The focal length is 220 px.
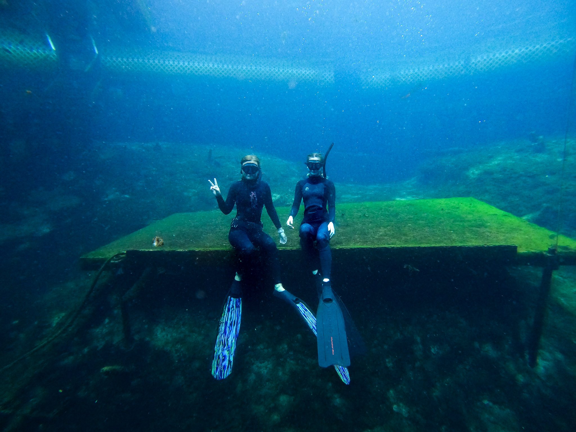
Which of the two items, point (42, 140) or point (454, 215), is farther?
point (42, 140)

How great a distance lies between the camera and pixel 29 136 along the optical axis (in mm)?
10289

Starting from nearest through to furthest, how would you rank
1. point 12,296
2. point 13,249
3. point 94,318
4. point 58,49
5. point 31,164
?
point 94,318
point 12,296
point 13,249
point 31,164
point 58,49

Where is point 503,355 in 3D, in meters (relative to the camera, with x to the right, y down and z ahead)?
(3.41, 2.20, 3.51)

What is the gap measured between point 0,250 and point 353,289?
1135 centimetres

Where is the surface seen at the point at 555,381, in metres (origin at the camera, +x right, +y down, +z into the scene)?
(3.83, 2.37, 3.17)

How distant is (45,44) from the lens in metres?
12.9

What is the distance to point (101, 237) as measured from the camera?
8.84 meters

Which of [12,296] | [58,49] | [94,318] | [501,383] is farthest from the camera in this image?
[58,49]

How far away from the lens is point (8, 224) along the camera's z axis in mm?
8234

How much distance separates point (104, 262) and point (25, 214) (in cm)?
803

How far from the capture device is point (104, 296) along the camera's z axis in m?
4.94

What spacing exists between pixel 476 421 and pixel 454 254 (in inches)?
86.8

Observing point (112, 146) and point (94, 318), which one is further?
point (112, 146)

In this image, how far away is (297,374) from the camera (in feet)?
11.3

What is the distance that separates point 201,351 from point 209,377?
1.70 feet

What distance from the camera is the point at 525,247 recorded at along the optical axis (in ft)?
12.2

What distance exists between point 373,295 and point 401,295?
1.83 ft

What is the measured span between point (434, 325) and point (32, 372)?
6945mm

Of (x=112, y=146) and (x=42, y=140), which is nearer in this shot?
(x=42, y=140)

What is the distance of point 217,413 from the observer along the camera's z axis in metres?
3.08

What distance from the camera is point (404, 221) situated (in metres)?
5.16

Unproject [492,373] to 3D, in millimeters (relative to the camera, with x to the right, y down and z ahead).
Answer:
(3071, 2361, 3332)
